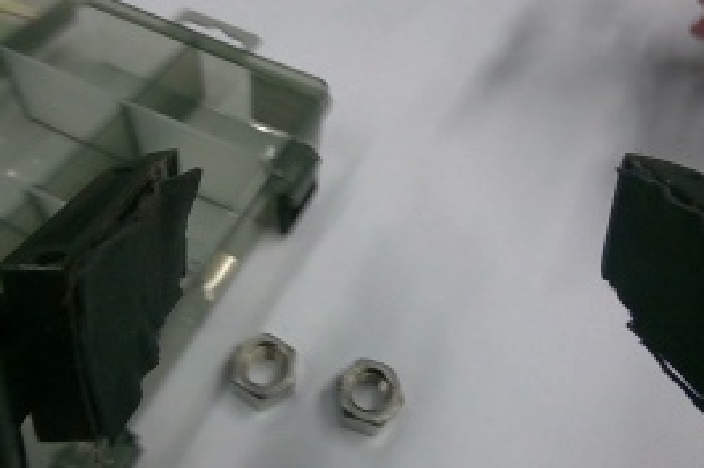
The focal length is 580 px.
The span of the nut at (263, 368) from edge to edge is 2.2 centimetres.
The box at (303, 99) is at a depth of 24.0 centimetres.
